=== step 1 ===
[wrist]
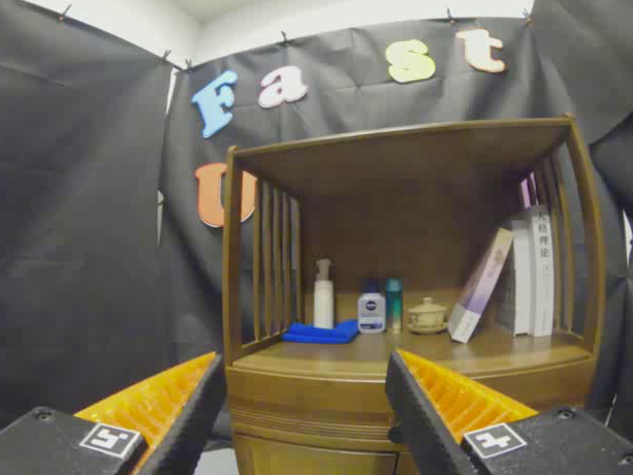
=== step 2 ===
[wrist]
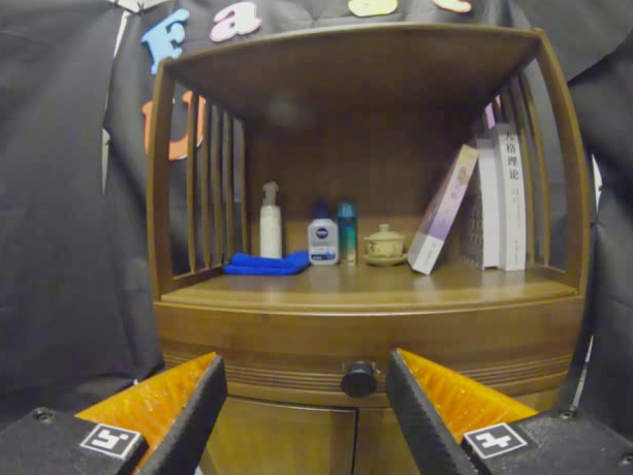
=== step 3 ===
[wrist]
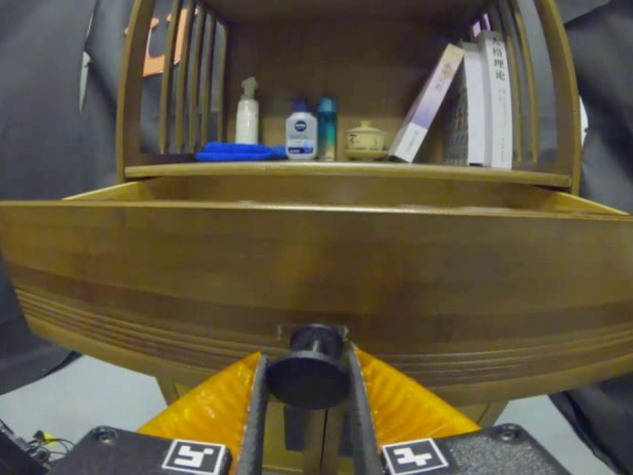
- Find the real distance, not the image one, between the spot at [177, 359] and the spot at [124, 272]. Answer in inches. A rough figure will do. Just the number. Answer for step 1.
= 20
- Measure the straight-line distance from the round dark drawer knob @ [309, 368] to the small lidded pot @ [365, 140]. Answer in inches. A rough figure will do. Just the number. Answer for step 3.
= 21
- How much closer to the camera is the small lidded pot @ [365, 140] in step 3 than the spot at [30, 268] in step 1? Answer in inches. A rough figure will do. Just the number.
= 10
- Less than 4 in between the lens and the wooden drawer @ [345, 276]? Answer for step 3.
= nope
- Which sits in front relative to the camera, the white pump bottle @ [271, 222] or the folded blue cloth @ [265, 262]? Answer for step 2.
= folded blue cloth
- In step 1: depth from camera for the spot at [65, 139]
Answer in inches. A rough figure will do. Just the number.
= 39
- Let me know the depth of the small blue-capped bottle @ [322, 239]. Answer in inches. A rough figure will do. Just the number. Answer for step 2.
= 31
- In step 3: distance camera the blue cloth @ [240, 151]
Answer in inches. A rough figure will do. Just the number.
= 23
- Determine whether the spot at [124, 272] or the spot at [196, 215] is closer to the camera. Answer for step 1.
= spot at [124, 272]
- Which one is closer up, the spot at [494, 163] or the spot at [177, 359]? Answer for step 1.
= spot at [494, 163]
